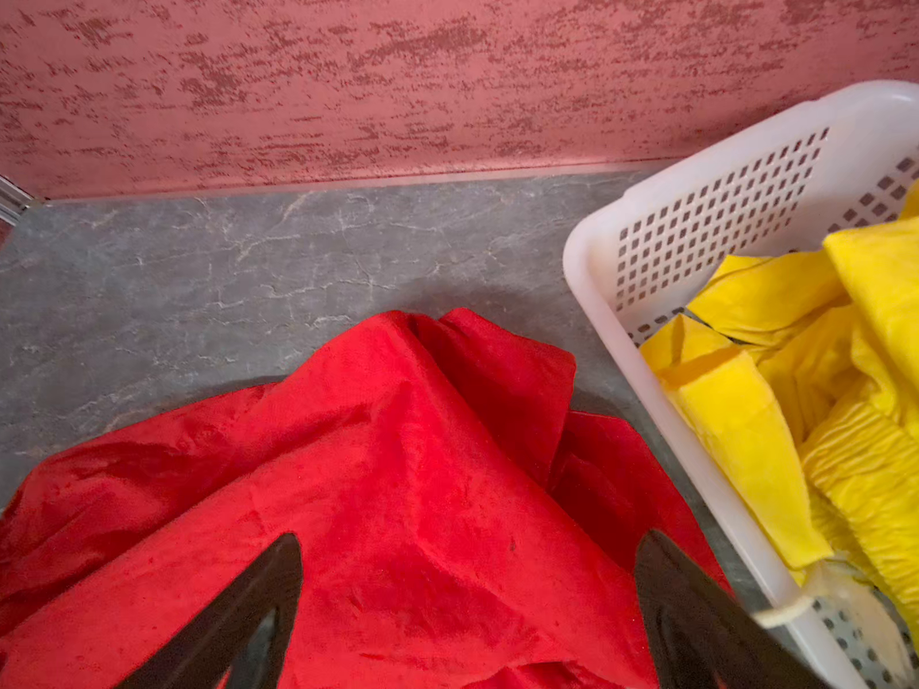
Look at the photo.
Would the gripper still be short of the red shorts at <365, 507> after advancing 200 mm in the direction it points? Return a boolean.

false

Sideways adjustment for the white basket at <694, 196>? No need to be exact.

right 160 mm

Tool tip moves 100 mm along its heading. Still short of the white basket at <694, 196> afterwards? Return a boolean.

true

What's the vertical misalignment between the gripper heading and the white basket at <694, 196>, seen in the wrist cam? No need to be exact.

up 48 mm

Compared with the jaws, is the red shorts at <365, 507> on the left or the right?

left

